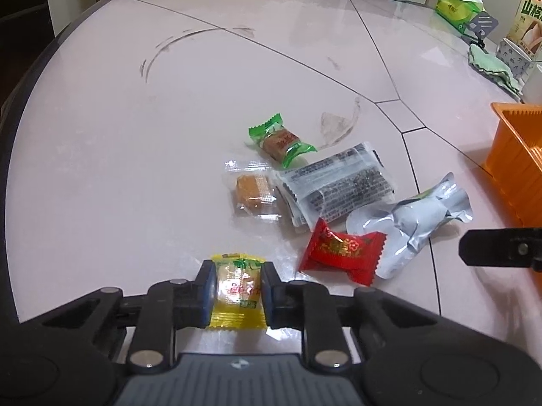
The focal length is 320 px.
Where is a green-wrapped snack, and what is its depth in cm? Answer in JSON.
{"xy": [277, 140], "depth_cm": 22.4}
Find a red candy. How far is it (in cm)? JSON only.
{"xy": [354, 255], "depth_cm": 17.0}
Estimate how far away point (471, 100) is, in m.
0.356
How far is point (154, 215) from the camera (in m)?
0.195
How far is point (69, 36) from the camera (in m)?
0.321
